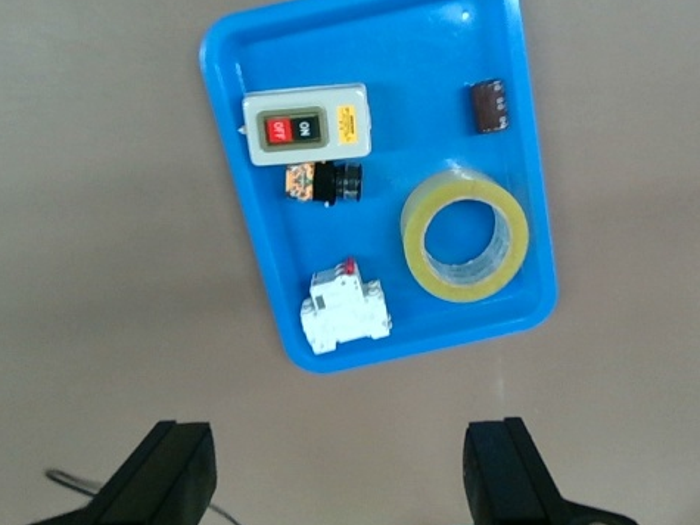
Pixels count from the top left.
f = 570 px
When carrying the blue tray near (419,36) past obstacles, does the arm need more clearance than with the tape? Yes
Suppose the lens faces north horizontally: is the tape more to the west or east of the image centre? East
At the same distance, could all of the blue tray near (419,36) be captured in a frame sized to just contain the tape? No
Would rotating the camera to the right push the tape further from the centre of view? No
